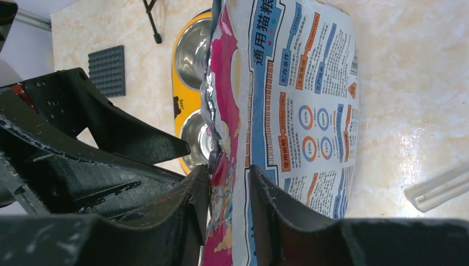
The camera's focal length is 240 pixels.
What lateral offset separates the bowl at x=192, y=44 from the gripper's fingertips (mm)? Digits only. Positive means left.
Answer:
+81
how far do the fingers have to go forward to get to the bowl at x=192, y=44
Answer in mm. Digits only.
Answer:
377
